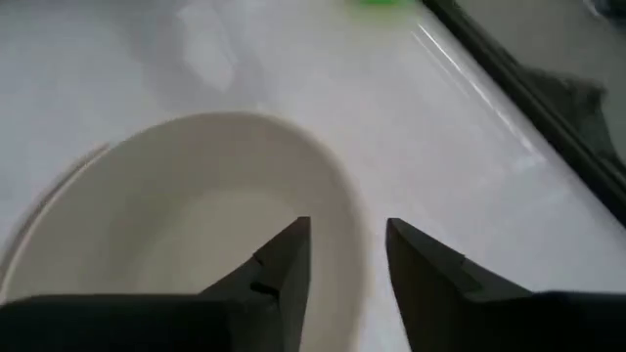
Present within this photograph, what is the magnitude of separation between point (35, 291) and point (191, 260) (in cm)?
9.4

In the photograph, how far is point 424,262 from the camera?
7.3cm

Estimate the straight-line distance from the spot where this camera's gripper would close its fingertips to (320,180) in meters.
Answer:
0.120

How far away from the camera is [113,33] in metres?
0.424

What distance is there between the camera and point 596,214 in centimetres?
33.3

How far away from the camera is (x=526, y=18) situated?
581 millimetres

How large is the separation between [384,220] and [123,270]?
221 mm

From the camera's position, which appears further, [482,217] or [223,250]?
[482,217]

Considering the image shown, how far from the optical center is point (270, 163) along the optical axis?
23.9 centimetres

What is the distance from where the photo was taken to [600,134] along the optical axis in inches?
14.60

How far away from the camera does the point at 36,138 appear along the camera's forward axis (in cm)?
32.6

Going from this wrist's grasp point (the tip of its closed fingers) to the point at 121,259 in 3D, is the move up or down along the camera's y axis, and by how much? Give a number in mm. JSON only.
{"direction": "down", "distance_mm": 37}

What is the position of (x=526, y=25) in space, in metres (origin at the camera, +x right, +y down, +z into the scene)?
(0.385, -0.273, 0.564)

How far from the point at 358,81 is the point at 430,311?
1.252ft

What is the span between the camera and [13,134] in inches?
12.81

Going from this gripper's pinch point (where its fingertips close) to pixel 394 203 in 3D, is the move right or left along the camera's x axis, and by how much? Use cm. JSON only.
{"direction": "right", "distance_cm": 7.2}

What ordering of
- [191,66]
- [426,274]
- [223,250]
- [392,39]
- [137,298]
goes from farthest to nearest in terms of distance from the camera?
1. [392,39]
2. [191,66]
3. [223,250]
4. [426,274]
5. [137,298]

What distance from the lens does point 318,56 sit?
43.8 cm

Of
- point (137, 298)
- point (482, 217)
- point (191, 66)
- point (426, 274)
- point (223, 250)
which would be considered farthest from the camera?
point (191, 66)

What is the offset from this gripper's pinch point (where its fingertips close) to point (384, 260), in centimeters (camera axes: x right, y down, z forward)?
(5.5, 5.7, 17.7)

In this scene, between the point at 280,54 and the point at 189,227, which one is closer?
the point at 189,227

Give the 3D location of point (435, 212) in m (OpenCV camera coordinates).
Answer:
(0.124, 0.036, 0.318)

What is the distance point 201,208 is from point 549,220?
0.342m

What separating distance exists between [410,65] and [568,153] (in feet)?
0.729

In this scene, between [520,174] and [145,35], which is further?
[145,35]

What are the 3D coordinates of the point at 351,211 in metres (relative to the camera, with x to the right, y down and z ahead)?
(0.026, 0.023, 0.209)

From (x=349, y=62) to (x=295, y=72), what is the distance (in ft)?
0.262
